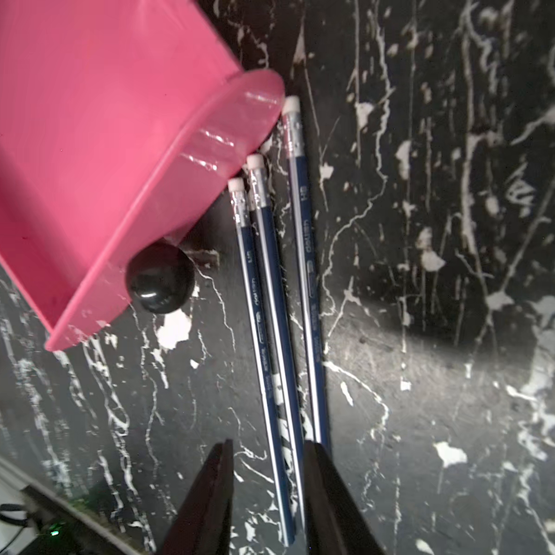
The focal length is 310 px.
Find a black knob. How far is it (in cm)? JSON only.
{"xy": [159, 278], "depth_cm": 13.2}
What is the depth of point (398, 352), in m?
0.123
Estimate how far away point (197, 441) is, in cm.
20.1
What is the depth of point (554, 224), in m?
0.090
